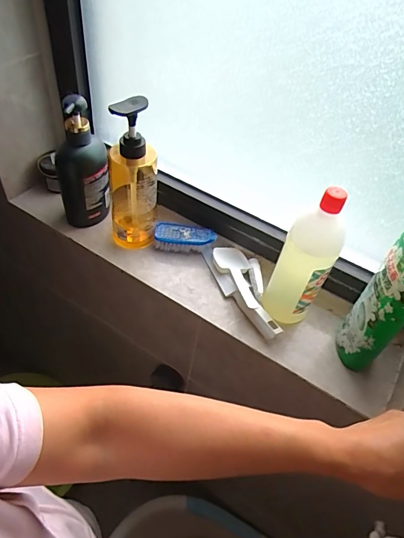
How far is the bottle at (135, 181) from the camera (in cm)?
55.8
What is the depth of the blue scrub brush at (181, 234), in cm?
61.5
